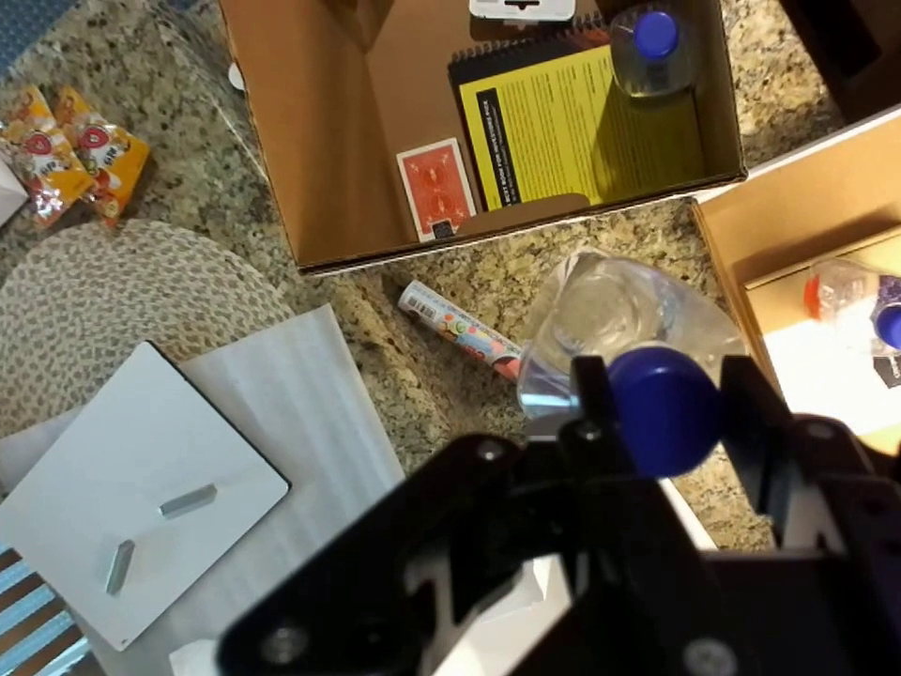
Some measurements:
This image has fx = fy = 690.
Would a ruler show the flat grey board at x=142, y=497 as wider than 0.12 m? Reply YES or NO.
YES
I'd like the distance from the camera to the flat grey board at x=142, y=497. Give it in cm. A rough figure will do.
69
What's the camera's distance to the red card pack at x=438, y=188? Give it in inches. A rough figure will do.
27
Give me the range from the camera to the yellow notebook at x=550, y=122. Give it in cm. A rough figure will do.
64
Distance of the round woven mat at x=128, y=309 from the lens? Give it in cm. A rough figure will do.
66
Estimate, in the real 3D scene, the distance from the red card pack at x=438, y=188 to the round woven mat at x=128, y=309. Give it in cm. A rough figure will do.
32
